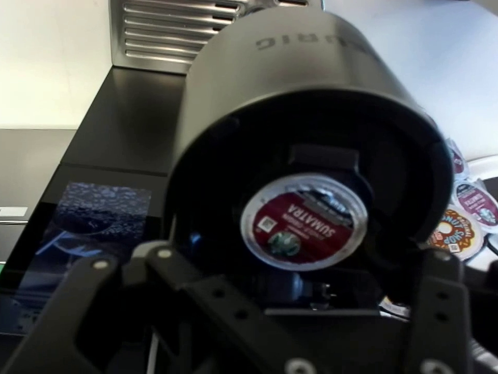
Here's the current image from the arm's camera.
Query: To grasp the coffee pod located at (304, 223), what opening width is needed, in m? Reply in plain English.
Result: Close to 0.050 m.
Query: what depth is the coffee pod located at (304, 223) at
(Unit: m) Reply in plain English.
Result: Looks like 0.151 m.
